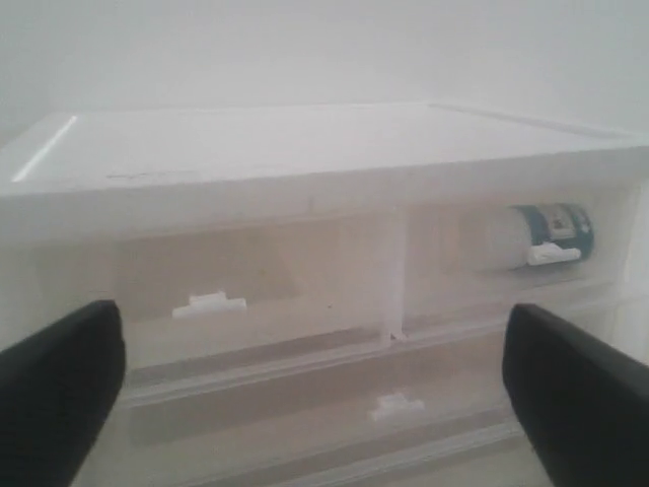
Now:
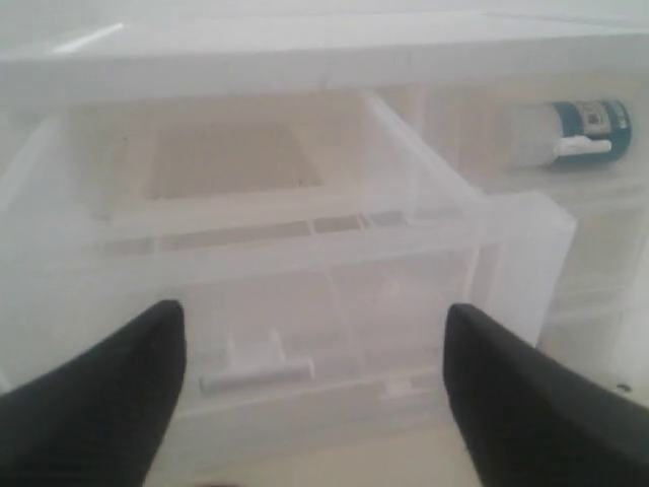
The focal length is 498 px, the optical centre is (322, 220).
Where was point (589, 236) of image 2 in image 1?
hidden
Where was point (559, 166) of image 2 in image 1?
[529, 269]
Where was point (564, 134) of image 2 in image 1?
[533, 241]
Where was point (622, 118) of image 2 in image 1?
[584, 222]
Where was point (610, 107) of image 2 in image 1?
[573, 212]
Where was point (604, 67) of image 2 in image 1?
[568, 179]
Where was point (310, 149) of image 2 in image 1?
[292, 267]
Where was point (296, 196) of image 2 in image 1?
[276, 316]
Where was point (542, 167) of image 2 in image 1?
[513, 271]
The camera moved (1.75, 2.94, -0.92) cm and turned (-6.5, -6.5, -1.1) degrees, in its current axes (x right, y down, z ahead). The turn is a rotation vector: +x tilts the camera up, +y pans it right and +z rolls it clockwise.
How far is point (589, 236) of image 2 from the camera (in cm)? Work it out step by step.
In image 1: hidden, so can't triangulate
Depth by eye ≈ 30.8 cm
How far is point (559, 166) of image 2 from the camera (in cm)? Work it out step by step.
In image 1: (529, 269)
Lens distortion: small
Corrected for the turn = (529, 269) rotated by (6.5, 6.5, 1.1) degrees = (597, 218)
Disparity in y = 218 − 166 = 52 px
Pixels from centre = 218 − 220 = -2 px
Depth = (focal length × move down − pixels from centre × move ahead) / disparity = (498 × 2.94 − (-2) × (-0.92)) / 52 = (1464.12 − 1.84) / 52 = 1462.28 / 52 = 28.1 cm
